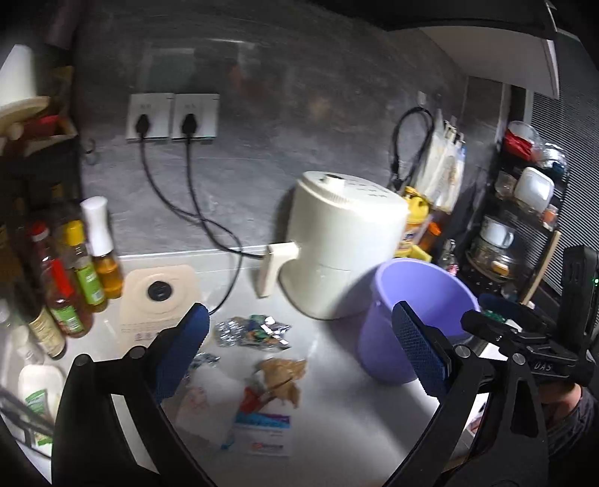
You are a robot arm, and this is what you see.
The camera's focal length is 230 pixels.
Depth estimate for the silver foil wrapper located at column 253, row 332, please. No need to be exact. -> about 0.35 m
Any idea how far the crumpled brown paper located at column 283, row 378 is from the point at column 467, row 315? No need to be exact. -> about 0.25 m
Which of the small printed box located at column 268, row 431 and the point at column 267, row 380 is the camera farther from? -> the point at column 267, row 380
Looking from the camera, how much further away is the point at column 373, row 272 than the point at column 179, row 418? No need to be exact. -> about 0.20 m
